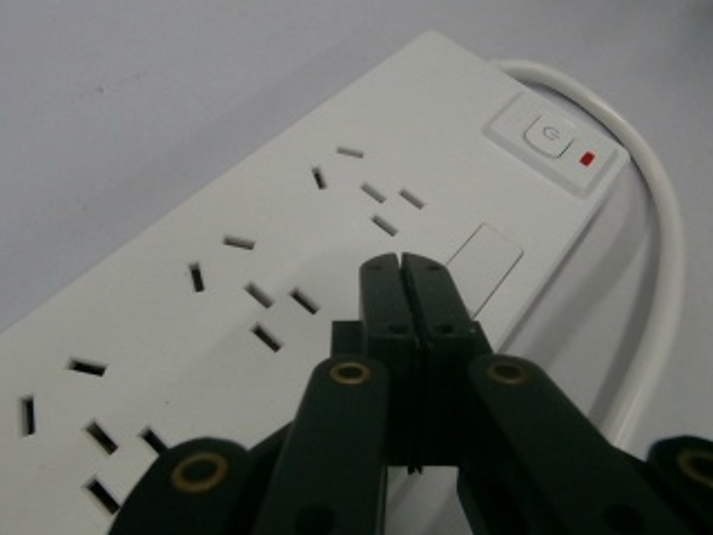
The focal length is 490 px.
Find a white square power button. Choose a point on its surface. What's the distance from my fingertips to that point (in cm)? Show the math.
Where the fingertips would meet: at (391, 300), depth ≈ 11.4 cm
White square power button: at (549, 134), depth ≈ 15.3 cm
Forward = object depth - fingertip depth = 15.3 - 11.4 = 3.9 cm
Right of the fingertips ≈ 5.4 cm
Down from the fingertips ≈ -5.0 cm
Distance = sqrt(forward^2 + right^2 + down^2) = sqrt(3.9^2 + 5.4^2 + (-5.0)^2) = 8.3 cm
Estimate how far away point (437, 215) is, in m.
0.135
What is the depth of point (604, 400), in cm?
13.9
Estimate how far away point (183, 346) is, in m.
0.108
